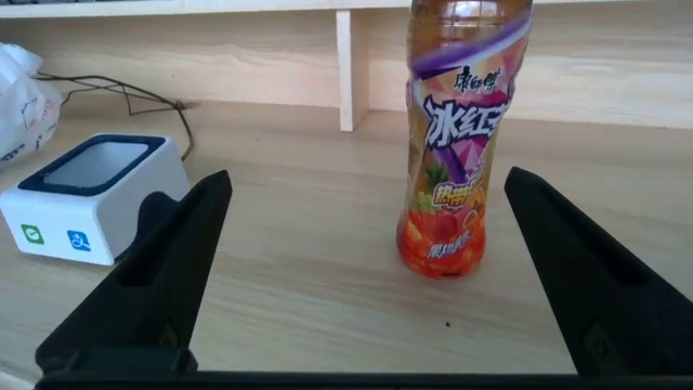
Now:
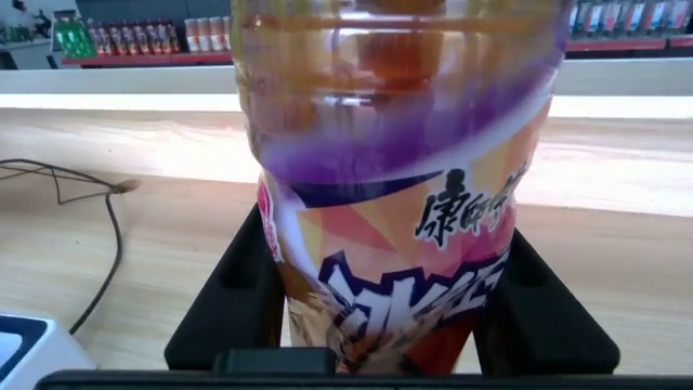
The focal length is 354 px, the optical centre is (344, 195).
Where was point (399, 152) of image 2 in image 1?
moved
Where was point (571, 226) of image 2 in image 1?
[592, 134]
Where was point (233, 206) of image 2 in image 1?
[286, 116]
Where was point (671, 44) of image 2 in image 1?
out of view
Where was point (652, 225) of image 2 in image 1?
[667, 134]
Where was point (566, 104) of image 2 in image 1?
out of view
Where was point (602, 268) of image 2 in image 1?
[620, 156]
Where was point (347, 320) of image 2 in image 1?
on the gripper
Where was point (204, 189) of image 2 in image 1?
[258, 107]
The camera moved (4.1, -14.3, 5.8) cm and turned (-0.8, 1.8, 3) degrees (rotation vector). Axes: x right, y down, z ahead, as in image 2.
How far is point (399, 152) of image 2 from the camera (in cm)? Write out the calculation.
In image 1: it moved, so can't triangulate
Depth by eye ≈ 5.9 cm
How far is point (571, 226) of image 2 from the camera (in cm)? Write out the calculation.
In image 1: (592, 134)
Lens distortion: small
With the camera's turn undone = (592, 134) rotated by (0.8, -1.8, -3) degrees = (573, 118)
Parallax in y = 118 - 226 = -108 px
Pixels from centre = 118 - 195 = -77 px
Depth = (focal length * move down - pixels from centre * move ahead) / parallax = (354 * (-14.3) - (-77) * 5.8) / (-108) = (-5062.2 - (-446.6)) / (-108) = -4615.6 / (-108) = 42.7 cm
